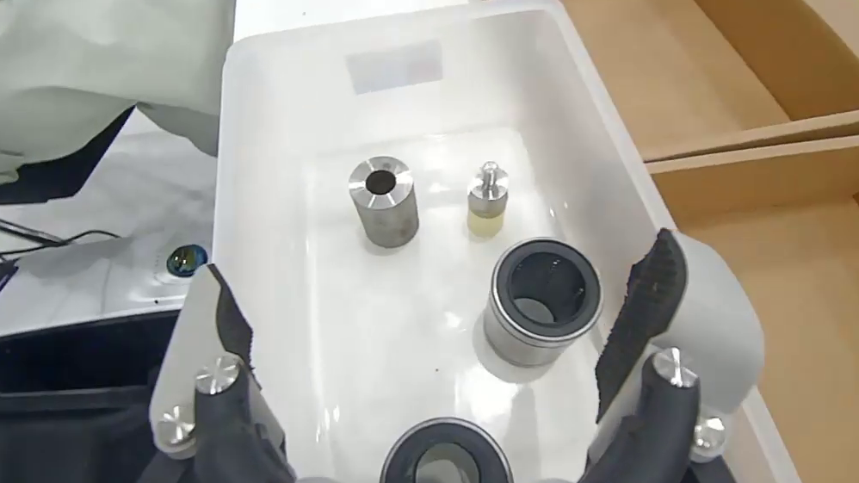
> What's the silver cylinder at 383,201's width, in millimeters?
It's about 34 mm across.
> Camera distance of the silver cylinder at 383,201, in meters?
About 0.233 m.
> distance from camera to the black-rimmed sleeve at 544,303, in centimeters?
Looks like 24.9 cm.
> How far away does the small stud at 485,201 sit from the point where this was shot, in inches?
It's roughly 9.4 in from the lens.
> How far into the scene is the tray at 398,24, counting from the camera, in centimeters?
Close to 23.3 cm.
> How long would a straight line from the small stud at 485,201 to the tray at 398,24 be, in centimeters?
I'd say 11.3 cm.
